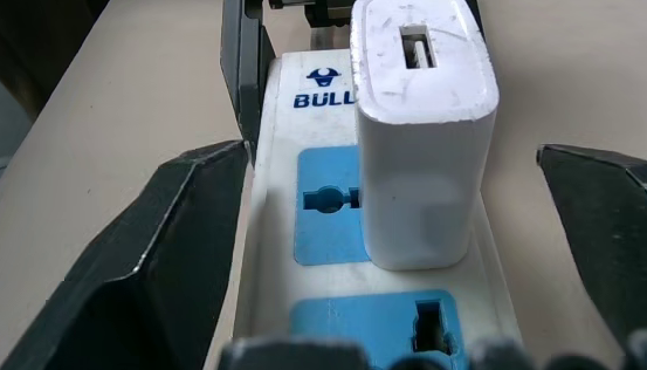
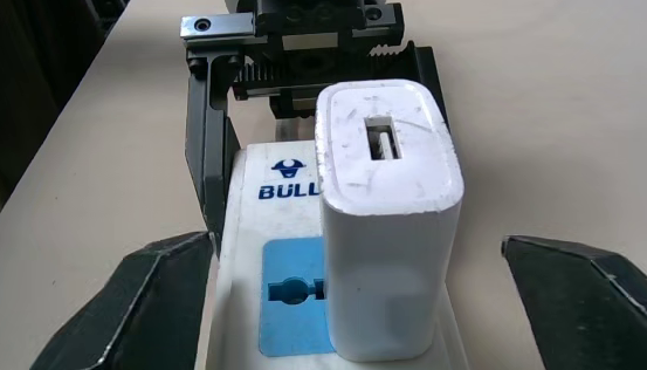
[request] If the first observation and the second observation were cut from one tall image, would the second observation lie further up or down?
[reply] Up
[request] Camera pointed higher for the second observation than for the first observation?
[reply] Yes
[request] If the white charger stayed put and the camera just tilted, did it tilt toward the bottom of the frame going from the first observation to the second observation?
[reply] No
